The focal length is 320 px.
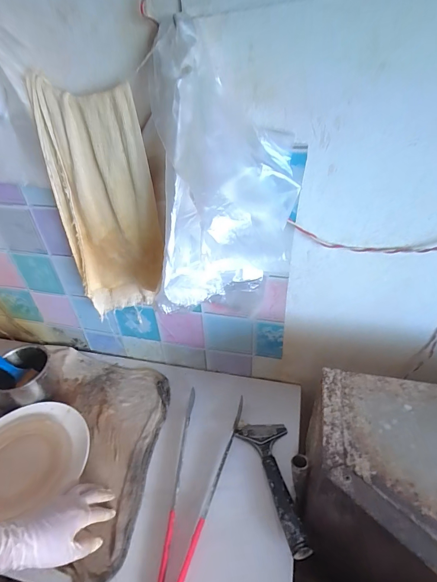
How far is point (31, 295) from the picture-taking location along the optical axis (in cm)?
73.1

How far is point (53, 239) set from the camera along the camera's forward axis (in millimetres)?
604

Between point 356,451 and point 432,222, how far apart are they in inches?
11.73

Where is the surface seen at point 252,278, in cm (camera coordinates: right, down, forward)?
(5.1, -1.9, 49.1)

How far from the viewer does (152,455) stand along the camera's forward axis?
58.2 centimetres

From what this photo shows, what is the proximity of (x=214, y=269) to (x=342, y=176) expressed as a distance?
21.0 centimetres

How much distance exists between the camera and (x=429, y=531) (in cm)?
30.1

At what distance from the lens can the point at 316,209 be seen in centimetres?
44.1

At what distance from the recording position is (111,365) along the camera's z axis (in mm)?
767

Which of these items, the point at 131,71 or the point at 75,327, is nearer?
the point at 131,71

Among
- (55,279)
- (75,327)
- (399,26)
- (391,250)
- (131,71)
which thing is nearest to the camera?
(399,26)

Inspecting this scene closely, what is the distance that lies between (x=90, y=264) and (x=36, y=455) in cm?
36.3

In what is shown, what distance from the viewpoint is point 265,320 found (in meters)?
0.598

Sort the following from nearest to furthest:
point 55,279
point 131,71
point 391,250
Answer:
1. point 131,71
2. point 391,250
3. point 55,279

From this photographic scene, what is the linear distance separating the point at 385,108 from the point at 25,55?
17.74 inches

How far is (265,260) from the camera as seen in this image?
382 millimetres

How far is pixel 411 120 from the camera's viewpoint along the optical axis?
1.176 feet

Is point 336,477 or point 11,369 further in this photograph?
point 11,369

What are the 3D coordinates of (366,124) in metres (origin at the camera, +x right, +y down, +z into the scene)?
(0.168, -0.190, 0.369)

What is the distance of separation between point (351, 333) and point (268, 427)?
9.25 inches

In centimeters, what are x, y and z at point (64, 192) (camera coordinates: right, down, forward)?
(-22.3, -14.3, 46.8)

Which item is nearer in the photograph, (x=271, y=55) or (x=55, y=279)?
(x=271, y=55)

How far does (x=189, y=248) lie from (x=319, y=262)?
198mm
